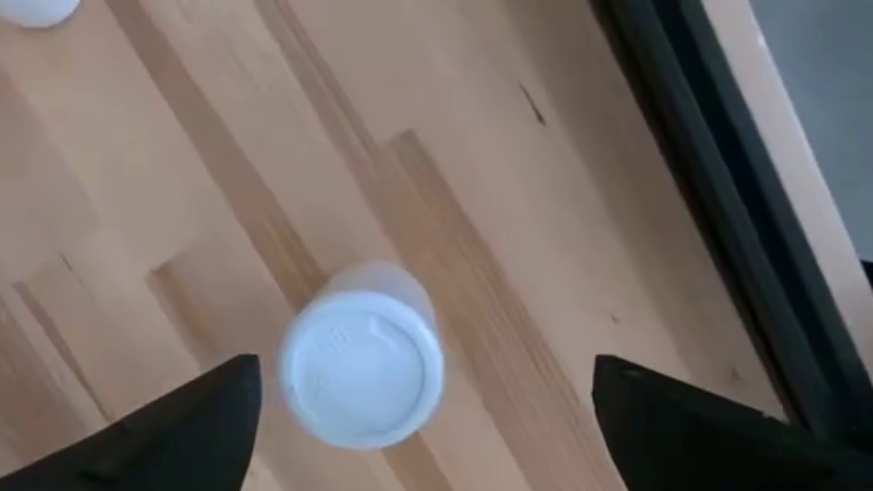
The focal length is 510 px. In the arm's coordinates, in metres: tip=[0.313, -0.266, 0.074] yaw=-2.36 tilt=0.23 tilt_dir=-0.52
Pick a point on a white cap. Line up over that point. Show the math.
White cap: pixel (362, 358)
Spot straight below the gripper: (434, 362)
Gap right in the picture ~ -0.016 m
Gap up in the picture ~ 0.001 m
Picture right, in the arm's axes = (cos(yaw), sin(yaw)) = (cos(-2.36), sin(-2.36)) = (-0.710, -0.704)
Picture up, in the arm's axes = (-sin(yaw), cos(yaw)) = (0.704, -0.710)
Move = gap right * picture right + gap up * picture up = -0.016 * (-0.710, -0.704) + 0.001 * (0.704, -0.710) = (0.012, 0.011) m
Target = tip + move = (0.313, -0.266) + (0.012, 0.011) = (0.325, -0.255) m
Length of the move = sqrt(0.012**2 + 0.011**2) = 0.016 m
Lined up already (within 0.02 m)? 0.016 < 0.02, so yes
